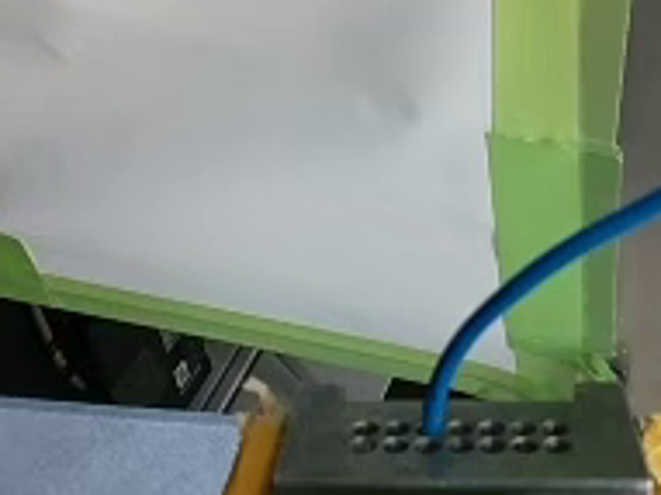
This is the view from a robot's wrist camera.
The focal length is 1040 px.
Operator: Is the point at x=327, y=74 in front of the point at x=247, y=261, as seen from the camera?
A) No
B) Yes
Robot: B)
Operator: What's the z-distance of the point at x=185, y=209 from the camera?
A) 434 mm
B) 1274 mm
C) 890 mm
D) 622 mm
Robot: A)
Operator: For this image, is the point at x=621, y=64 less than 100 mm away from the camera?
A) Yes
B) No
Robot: B)
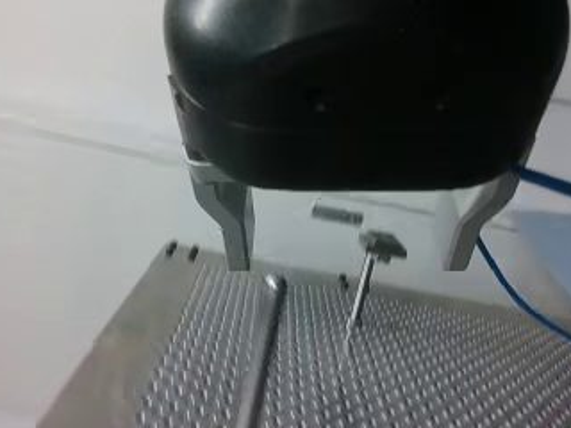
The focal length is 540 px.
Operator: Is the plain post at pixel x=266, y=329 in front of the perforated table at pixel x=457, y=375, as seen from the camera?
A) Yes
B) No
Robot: A)
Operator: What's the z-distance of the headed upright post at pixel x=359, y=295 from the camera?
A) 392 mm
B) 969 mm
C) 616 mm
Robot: C)
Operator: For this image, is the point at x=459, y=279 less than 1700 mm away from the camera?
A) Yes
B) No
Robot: A)
